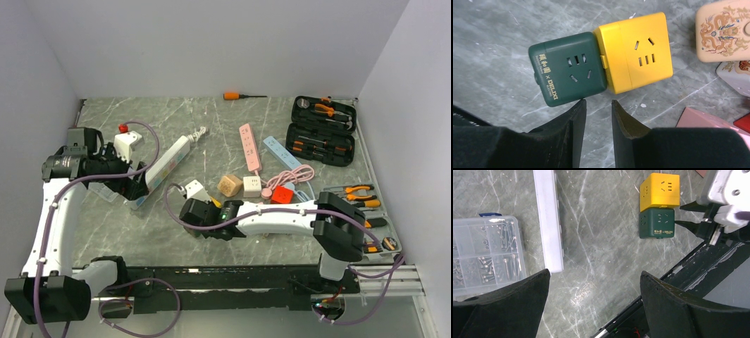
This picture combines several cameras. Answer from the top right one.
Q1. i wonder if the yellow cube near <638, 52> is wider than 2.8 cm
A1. Yes.

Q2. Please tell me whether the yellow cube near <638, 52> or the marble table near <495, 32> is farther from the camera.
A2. The marble table.

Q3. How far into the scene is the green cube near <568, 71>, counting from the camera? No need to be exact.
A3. 13 cm.

